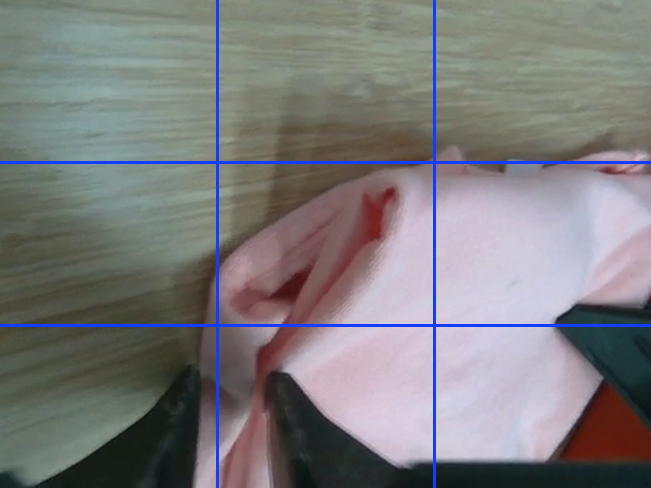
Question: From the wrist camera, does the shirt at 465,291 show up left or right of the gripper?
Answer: right

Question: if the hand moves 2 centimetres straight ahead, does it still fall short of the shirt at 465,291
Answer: yep

